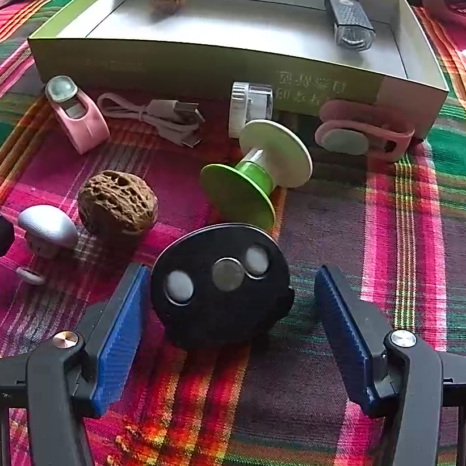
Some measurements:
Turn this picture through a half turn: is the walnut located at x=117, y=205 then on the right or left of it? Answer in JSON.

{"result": "right"}

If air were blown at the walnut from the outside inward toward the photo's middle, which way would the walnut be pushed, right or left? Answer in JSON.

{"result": "right"}

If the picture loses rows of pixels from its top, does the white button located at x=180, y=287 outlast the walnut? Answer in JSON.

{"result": "yes"}

